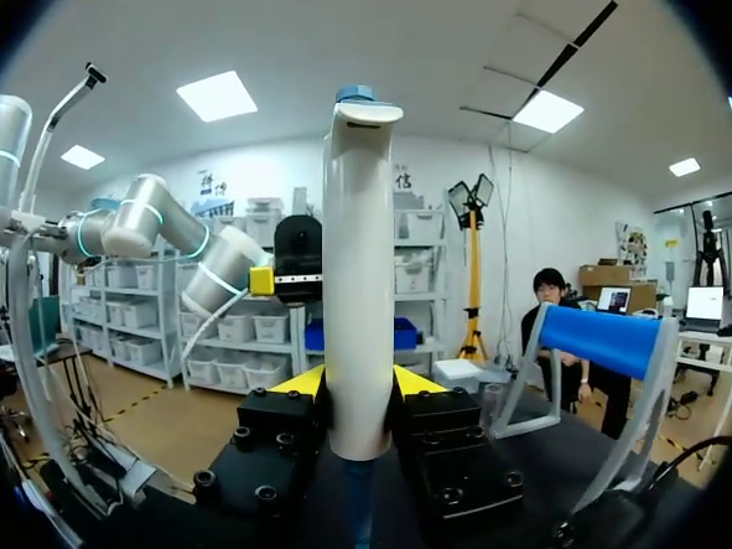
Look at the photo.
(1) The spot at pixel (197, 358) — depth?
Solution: about 1.974 meters
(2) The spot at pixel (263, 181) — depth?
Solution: about 2.486 meters
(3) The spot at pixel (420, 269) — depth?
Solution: about 1.948 meters
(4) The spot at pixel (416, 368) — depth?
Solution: about 2.231 meters
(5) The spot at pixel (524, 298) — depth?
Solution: about 2.517 meters
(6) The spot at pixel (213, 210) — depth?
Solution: about 2.457 meters
